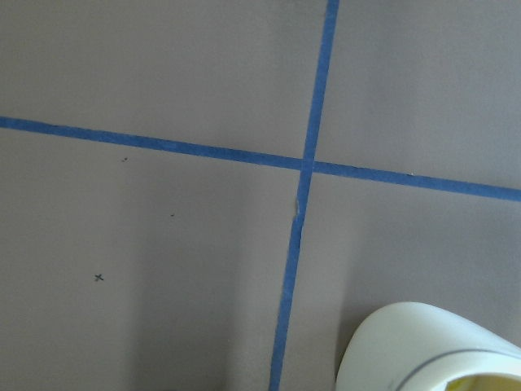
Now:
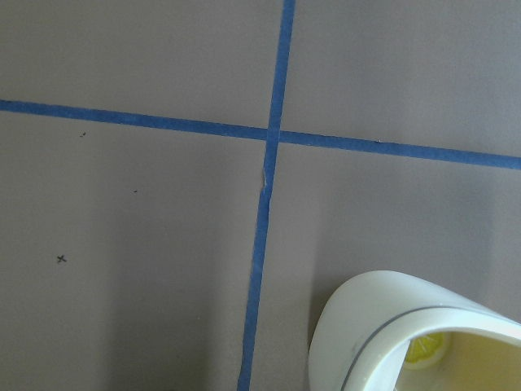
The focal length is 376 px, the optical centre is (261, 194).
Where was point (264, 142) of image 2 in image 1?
[299, 171]
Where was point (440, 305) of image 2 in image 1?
[477, 348]
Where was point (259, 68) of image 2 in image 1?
[296, 100]
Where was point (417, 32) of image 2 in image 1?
[451, 69]
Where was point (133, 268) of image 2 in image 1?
[168, 289]
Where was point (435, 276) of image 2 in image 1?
[464, 309]
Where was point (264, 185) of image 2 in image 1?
[297, 213]
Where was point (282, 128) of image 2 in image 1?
[316, 158]
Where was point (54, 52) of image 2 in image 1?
[101, 80]
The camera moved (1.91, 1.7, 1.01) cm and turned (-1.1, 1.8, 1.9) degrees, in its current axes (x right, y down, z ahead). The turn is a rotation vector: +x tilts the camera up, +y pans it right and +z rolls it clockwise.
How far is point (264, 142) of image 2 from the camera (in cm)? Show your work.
Same point in image 1: (299, 171)
Lens distortion: small
Corrected for the turn = (299, 171) rotated by (1.1, -1.8, -1.9) degrees = (286, 163)
Parallax in x = 286 - 264 = 22 px
Pixels from centre = 286 - 261 = 25 px
Depth = (focal length * move right - pixels from centre * move ahead) / parallax = (376 * 1.91 - 25 * 1.01) / 22 = (718.16 - 25.25) / 22 = 692.91 / 22 = 31.5 cm
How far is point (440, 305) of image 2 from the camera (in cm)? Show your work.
Same point in image 1: (477, 348)
Lens distortion: small
Corrected for the turn = (477, 348) rotated by (1.1, -1.8, -1.9) degrees = (465, 330)
Parallax in x = 465 - 440 = 25 px
Pixels from centre = 465 - 261 = 204 px
Depth = (focal length * move right - pixels from centre * move ahead) / parallax = (376 * 1.91 - 204 * 1.01) / 25 = (718.16 - 206.04) / 25 = 512.12 / 25 = 20.5 cm
